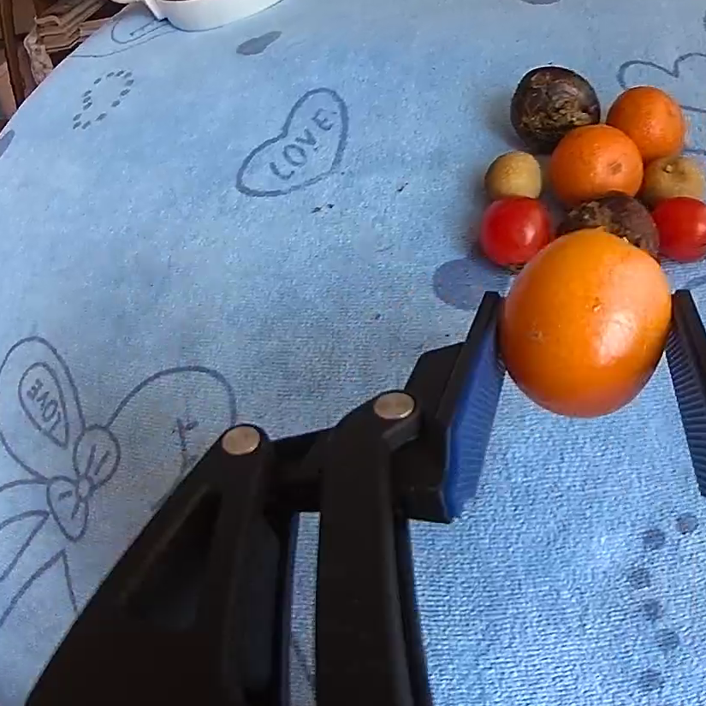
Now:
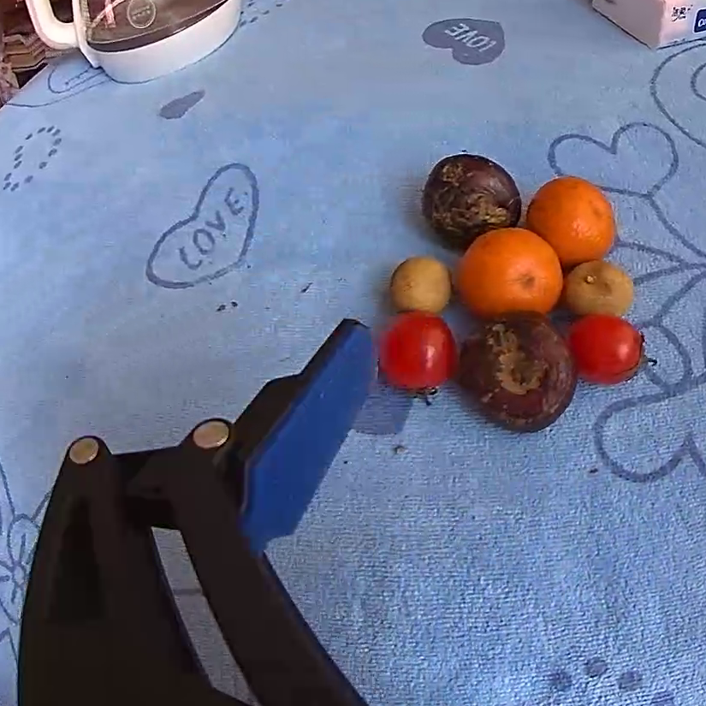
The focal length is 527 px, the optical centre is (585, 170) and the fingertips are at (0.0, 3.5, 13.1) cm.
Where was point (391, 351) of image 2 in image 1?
[492, 231]
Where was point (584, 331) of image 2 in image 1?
[666, 212]
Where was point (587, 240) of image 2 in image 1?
[664, 136]
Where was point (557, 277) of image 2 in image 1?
[639, 167]
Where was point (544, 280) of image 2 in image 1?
[630, 167]
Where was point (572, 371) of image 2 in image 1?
[658, 244]
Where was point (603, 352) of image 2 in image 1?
[684, 230]
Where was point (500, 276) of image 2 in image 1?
[590, 163]
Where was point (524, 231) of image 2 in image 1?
[608, 127]
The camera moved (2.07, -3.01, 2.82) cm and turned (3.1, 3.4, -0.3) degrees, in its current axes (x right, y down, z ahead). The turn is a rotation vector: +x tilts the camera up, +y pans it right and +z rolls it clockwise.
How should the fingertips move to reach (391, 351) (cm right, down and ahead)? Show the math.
In image 1: (492, 231)
Lens distortion: too large to triangulate
Estimated depth ~ 16.5 cm
Right of the camera ~ -6.7 cm
Down from the camera ~ 6.2 cm
From the fingertips = (right, down, depth) - fingertips = (-6.7, 6.2, 16.5) - (0.0, 3.5, 13.1) = (-6.7, 2.7, 3.4) cm
Between the fingers? no
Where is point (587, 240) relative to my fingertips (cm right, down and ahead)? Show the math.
In image 1: (664, 136)
Lens distortion: small
With the camera's turn undone = (664, 136) rotated by (-3.1, -3.4, 0.3) degrees = (632, 165)
Parallax in y = 165 - 240 = -75 px
Pixels from centre = 165 - 170 = -5 px
Depth = (focal length * move down - pixels from centre * move ahead) / parallax = (527 * (-3.01) - (-5) * 2.82) / (-75) = (-1586.27 - (-14.1)) / (-75) = -1572.17 / (-75) = 21.0 cm
Right of the camera = (x - centre x) * depth / focal length = (587 - 585) * 21.0 / 527 = 0.1 cm
Down from the camera = (y - centre y) * depth / focal length = (240 - 170) * 21.0 / 527 = 2.8 cm
From the fingertips = (right, down, depth) - fingertips = (0.1, 2.8, 21.0) - (0.0, 3.5, 13.1) = (0.1, -0.7, 7.9) cm
Between the fingers? no
